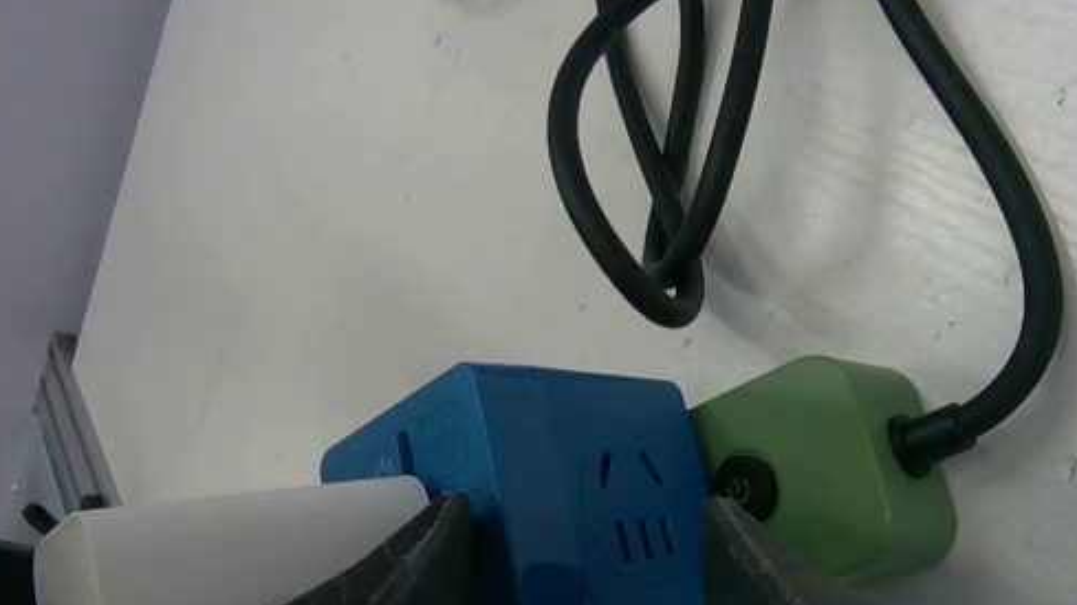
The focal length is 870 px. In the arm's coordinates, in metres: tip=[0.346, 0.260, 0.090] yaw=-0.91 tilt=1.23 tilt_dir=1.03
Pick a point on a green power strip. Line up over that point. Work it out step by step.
Green power strip: at (798, 449)
Where the gripper would land: (827, 536)
Error right in the picture ≈ 0.011 m, after correcting for the viewing angle (in raw pixels, the point is left of the landing spot)
Error up in the picture ≈ 0.016 m
Picture right, in the arm's axes = (cos(yaw), sin(yaw)) = (cos(-0.91), sin(-0.91)) = (0.614, -0.790)
Picture up, in the arm's axes = (-sin(yaw), cos(yaw)) = (0.790, 0.614)
Move = error right · picture right + error up · picture up = 0.011 · (0.614, -0.790) + 0.016 · (0.790, 0.614) = (0.019, 0.001) m
Goal = tip + move = (0.346, 0.260) + (0.019, 0.001) = (0.365, 0.261) m
Distance to move = √(0.019² + 0.001²) = 0.019 m
Already lined up (within 0.02 m)? 0.019 < 0.02, so yes
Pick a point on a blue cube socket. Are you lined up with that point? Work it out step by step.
Blue cube socket: at (578, 467)
Where the gripper would land: (827, 536)
Error right in the picture ≈ -0.008 m
Error up in the picture ≈ 0.010 m
Picture right, in the arm's axes = (cos(yaw), sin(yaw)) = (cos(-0.91), sin(-0.91)) = (0.614, -0.790)
Picture up, in the arm's axes = (-sin(yaw), cos(yaw)) = (0.790, 0.614)
Move = error right · picture right + error up · picture up = -0.008 · (0.614, -0.790) + 0.010 · (0.790, 0.614) = (0.003, 0.012) m
Goal = tip + move = (0.346, 0.260) + (0.003, 0.012) = (0.349, 0.272) m
Distance to move = √(0.003² + 0.012²) = 0.012 m
Lined up (within 0.02 m)? 0.012 < 0.02, so yes
